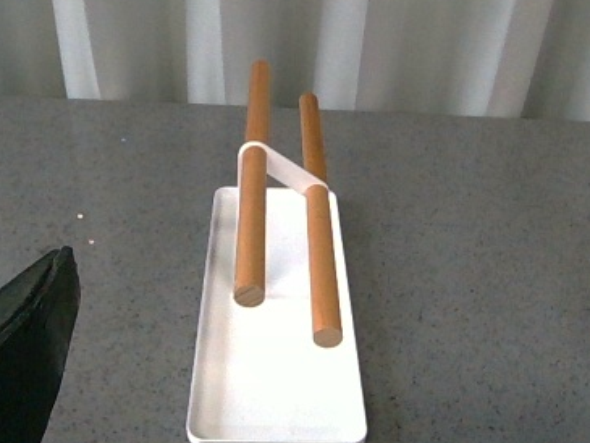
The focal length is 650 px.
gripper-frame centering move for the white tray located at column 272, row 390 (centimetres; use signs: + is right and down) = (-1.0, 26.7)
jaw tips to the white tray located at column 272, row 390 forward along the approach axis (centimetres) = 19.3
